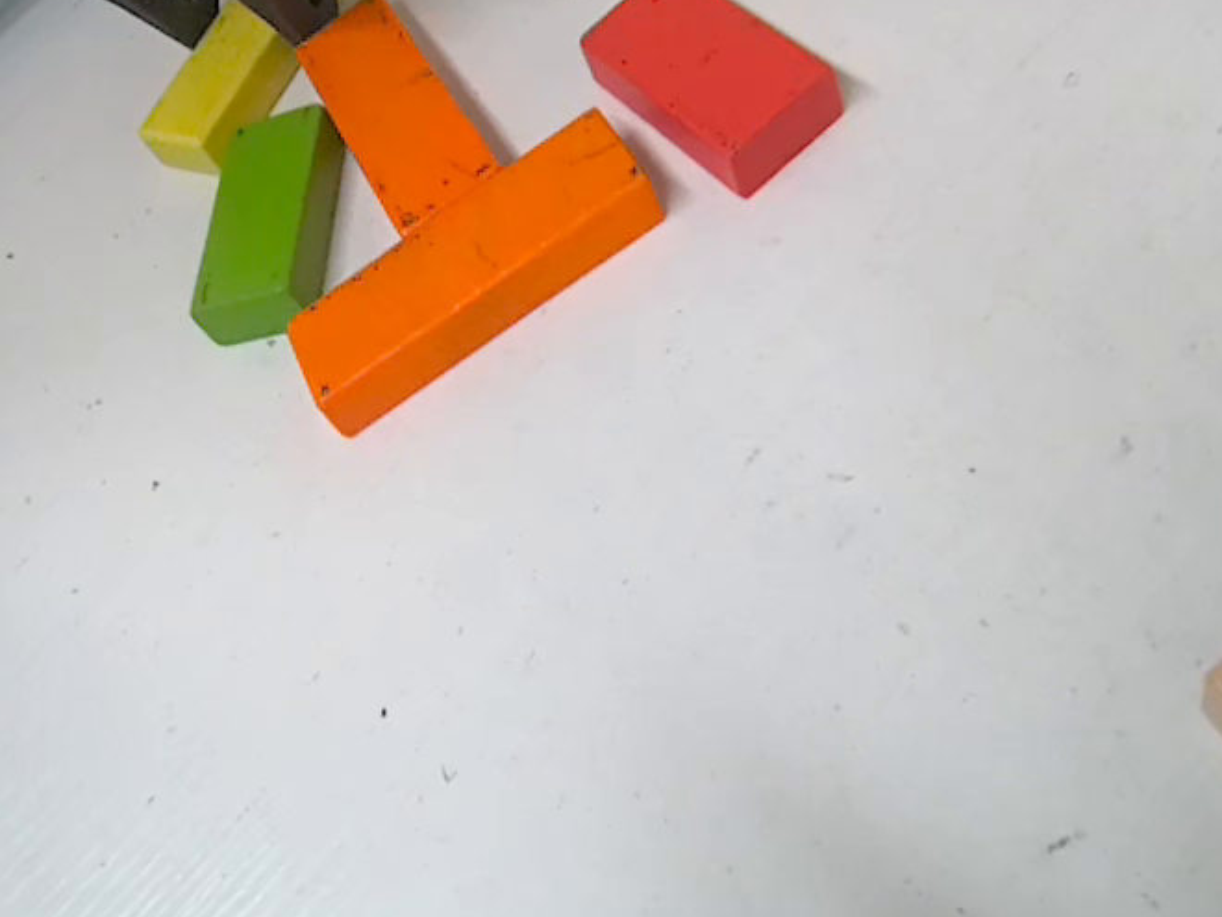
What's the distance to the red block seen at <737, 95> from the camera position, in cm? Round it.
27 cm
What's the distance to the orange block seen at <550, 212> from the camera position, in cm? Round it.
28 cm
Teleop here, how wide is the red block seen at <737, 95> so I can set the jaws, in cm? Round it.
3 cm
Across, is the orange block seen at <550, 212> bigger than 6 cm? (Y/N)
N
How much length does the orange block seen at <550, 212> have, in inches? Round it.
3 in
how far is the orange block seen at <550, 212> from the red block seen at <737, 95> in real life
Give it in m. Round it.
0.05 m
